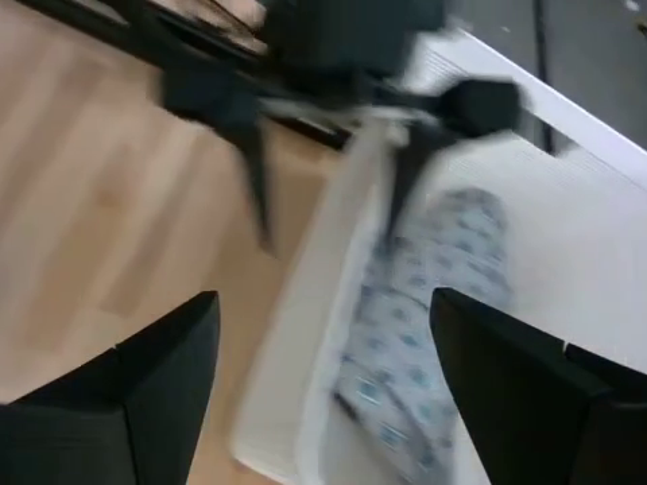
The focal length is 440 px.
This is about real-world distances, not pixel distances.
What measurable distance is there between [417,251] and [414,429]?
6.43 inches

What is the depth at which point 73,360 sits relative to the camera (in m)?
0.343

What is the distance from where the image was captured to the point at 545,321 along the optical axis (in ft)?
1.577

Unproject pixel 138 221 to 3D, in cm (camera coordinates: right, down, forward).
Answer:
(-17.9, -2.0, 41.2)

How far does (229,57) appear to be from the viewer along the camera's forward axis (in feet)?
1.701

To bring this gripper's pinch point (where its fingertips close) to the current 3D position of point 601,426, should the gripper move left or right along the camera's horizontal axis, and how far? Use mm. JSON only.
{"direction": "right", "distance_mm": 33}

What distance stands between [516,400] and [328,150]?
0.496 metres

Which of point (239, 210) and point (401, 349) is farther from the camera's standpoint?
point (239, 210)

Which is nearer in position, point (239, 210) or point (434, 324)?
point (434, 324)

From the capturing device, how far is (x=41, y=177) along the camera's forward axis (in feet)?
1.272

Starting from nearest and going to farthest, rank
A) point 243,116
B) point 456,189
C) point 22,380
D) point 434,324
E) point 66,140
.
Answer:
point 434,324
point 243,116
point 22,380
point 66,140
point 456,189

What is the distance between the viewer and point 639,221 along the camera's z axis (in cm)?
45.3

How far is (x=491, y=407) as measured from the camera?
0.083m

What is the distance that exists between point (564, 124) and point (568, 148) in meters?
0.034

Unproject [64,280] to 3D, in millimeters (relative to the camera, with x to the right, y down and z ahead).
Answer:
(-224, 33, 363)

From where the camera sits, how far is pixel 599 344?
1.376ft

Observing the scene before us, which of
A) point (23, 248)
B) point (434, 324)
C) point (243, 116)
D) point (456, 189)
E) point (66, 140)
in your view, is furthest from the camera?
point (456, 189)

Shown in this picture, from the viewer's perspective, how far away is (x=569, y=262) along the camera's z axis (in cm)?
49.7

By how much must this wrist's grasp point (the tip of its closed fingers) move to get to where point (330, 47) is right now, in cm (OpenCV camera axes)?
(0.0, -10.5, 8.5)

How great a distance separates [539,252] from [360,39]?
43.0 cm

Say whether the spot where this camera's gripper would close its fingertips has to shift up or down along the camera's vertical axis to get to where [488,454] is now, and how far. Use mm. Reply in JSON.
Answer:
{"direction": "down", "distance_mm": 22}

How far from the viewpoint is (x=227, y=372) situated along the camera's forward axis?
15.44 inches

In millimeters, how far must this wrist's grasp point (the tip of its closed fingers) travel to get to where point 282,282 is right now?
346

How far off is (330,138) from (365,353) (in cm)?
28.0

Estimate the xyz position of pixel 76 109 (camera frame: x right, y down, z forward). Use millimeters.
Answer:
(-252, -135, 428)

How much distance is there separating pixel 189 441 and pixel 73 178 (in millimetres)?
395

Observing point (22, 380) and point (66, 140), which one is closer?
point (22, 380)
